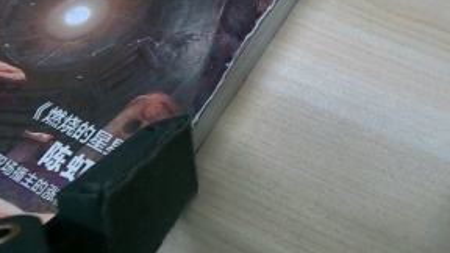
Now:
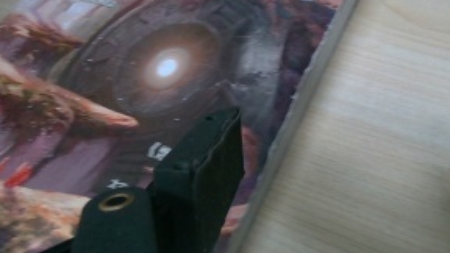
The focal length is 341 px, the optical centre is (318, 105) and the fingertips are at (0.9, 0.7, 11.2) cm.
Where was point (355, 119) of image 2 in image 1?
[298, 99]
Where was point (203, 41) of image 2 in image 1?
out of view
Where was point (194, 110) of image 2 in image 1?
[104, 68]
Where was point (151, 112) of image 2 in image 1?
[46, 66]
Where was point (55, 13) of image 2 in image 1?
out of view
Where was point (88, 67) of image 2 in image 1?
out of view
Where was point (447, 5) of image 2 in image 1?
out of view
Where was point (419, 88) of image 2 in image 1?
[372, 72]
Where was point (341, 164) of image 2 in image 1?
[275, 148]
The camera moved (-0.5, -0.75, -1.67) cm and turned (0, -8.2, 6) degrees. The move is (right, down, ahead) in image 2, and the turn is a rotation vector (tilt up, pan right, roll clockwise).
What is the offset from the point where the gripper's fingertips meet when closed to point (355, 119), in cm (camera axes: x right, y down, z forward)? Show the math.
Same point in image 1: (298, 99)
Lens distortion: small
With the camera's turn undone = (298, 99) rotated by (0, 8.2, -6) degrees = (346, 99)
Parallax in y = 99 − 119 = -20 px
Pixels from centre = 99 − 105 = -6 px
Depth = (focal length × move down − pixels from centre × move ahead) ÷ parallax = (341 × (-0.75) − (-6) × (-1.67)) ÷ (-20) = (-255.75 − 10.02) ÷ (-20) = -265.77 ÷ (-20) = 13.3 cm
Right of the camera = (x − centre x) × depth ÷ focal length = (355 − 318) × 13.3 ÷ 341 = 1.4 cm
Down from the camera = (y − centre y) × depth ÷ focal length = (119 − 105) × 13.3 ÷ 341 = 0.5 cm
Offset = (right, down, depth) − fingertips = (1.4, 0.5, 13.3) − (0.9, 0.7, 11.2) = (0.5, -0.2, 2.1) cm
Between the fingers? no
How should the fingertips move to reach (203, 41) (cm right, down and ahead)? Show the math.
Same point in image 1: out of view, so can't triangulate
Depth by eye ≈ 15.3 cm
Right of the camera = (x − centre x) × depth ÷ focal length = (203 − 318) × 15.3 ÷ 341 = -5.2 cm
Down from the camera = (y − centre y) × depth ÷ focal length = (41 − 105) × 15.3 ÷ 341 = -2.9 cm
Offset = (right, down, depth) − fingertips = (-5.2, -2.9, 15.3) − (0.9, 0.7, 11.2) = (-6.1, -3.6, 4.1) cm
Between the fingers? no
